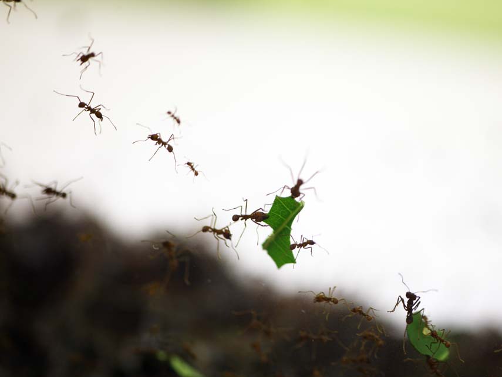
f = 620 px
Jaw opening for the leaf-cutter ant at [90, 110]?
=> 0.9cm
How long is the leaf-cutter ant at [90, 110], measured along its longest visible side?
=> 2.0cm
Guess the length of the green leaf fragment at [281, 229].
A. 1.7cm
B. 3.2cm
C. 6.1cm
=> A
